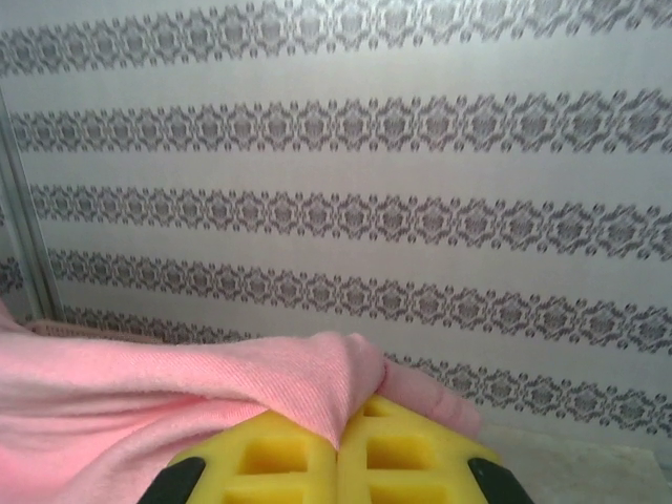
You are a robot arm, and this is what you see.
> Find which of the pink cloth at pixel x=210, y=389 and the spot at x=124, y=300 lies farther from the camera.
the spot at x=124, y=300
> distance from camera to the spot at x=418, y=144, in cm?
57.3 cm
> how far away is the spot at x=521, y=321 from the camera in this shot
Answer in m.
0.606 m
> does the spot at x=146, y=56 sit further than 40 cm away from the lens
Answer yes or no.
yes
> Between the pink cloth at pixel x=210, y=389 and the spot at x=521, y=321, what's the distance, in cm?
60.6 cm
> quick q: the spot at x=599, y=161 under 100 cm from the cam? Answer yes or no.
yes
